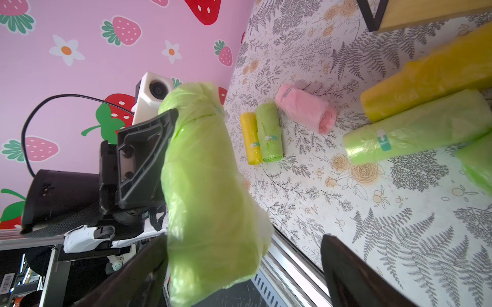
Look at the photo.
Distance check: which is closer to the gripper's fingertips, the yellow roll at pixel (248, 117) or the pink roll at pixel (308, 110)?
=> the pink roll
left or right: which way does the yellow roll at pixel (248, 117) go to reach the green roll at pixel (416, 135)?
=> right
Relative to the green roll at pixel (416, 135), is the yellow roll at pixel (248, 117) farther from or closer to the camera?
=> farther
